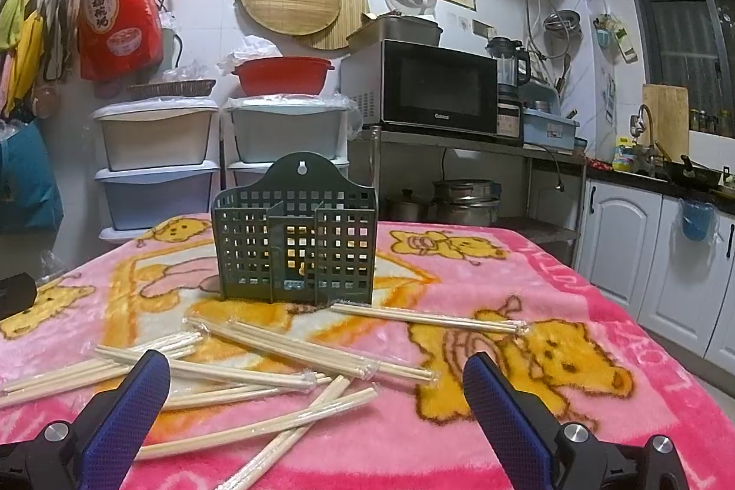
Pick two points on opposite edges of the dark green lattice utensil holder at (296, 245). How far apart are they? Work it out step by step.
Real span ≈ 17.7 cm
Edges: (211, 222), (376, 233)
Apparent span = sqrt((376 - 211)^2 + (233 - 222)^2) = 165 px
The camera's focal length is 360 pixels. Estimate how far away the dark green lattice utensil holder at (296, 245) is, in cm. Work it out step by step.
Depth = focal length * real span / apparent span = 360 * 17.7 / 165 = 38.6 cm
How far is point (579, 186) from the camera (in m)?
1.377
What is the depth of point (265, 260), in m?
0.387
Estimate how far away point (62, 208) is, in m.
1.046
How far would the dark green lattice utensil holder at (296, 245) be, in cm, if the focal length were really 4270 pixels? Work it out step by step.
Depth = focal length * real span / apparent span = 4270 * 17.7 / 165 = 458.1 cm
